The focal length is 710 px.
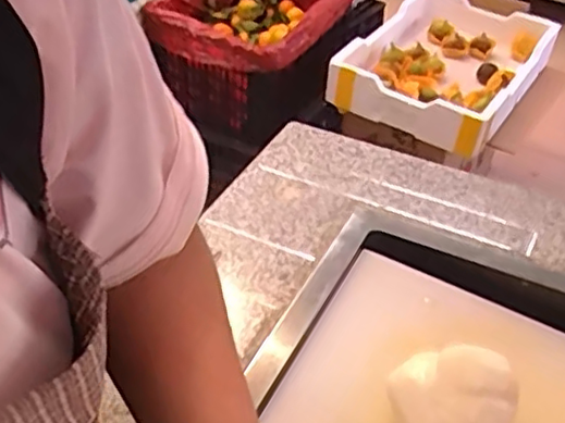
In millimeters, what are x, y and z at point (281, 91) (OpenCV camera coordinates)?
(-2, -270, 1608)

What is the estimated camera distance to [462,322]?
0.606 metres

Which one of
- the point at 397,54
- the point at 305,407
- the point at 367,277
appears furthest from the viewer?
the point at 397,54

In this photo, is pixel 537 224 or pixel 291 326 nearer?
pixel 291 326

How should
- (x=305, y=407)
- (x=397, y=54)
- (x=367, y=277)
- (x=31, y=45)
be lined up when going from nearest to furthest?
1. (x=31, y=45)
2. (x=305, y=407)
3. (x=367, y=277)
4. (x=397, y=54)

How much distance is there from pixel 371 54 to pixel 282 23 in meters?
0.286

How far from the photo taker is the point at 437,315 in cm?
61.1

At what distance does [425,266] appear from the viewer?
0.653 meters

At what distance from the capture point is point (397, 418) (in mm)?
501

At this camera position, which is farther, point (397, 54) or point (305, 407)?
point (397, 54)

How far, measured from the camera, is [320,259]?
641 millimetres

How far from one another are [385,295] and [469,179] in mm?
175

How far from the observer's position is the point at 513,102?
5.159ft

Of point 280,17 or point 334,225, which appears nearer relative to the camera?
point 334,225

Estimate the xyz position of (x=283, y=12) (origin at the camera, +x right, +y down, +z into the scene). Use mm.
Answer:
(3, -511, 1839)

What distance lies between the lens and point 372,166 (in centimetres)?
75.2

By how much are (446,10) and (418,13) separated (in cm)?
7.0

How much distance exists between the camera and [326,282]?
614mm

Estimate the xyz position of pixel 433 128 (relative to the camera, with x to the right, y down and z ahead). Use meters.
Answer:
(0.325, -0.177, 1.526)

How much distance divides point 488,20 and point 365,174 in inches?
46.99

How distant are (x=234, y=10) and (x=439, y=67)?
53.8cm

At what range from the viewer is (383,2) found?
2.301m

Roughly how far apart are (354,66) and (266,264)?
1052mm
